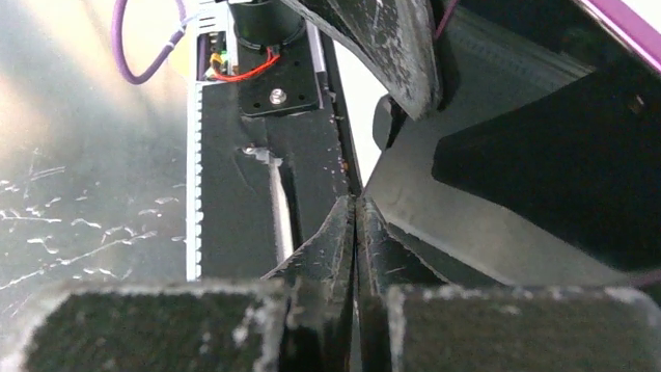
<question>What distance lies between the scratched metal sheet at (49, 142) and the tips of the gripper? Reply in plain English.</question>
<answer>That's about 14.5 inches.</answer>
<question>In which lateral direction, left or right, does the phone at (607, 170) sit relative to the gripper? Reply in plain English.</question>
<answer>Right, judging by the image.</answer>
